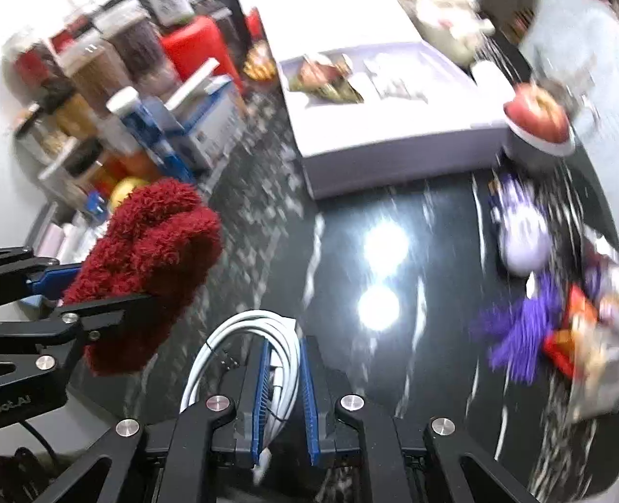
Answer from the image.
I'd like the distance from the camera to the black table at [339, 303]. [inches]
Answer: 9.6 inches
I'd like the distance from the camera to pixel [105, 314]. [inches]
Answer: 4.2 inches
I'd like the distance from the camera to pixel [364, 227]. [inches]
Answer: 10.8 inches
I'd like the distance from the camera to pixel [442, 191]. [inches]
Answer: 11.0 inches
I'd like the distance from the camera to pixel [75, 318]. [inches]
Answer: 3.4 inches
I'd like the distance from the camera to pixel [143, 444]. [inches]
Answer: 2.2 inches
